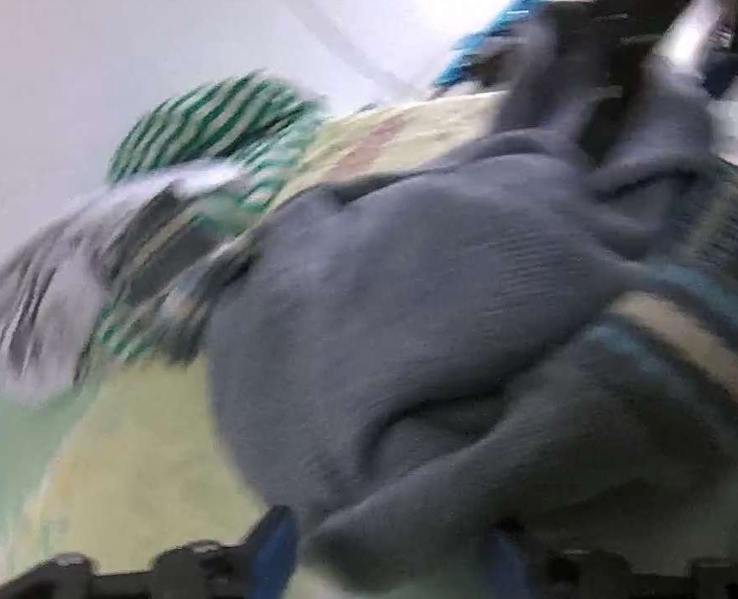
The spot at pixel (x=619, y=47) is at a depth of 18.5 cm.
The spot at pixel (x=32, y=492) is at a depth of 40.3 cm.
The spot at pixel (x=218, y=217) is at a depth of 45.6 cm.
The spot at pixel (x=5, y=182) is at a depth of 56.0 cm.
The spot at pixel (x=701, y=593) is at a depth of 7.5 cm.
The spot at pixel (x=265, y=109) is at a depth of 55.2 cm.
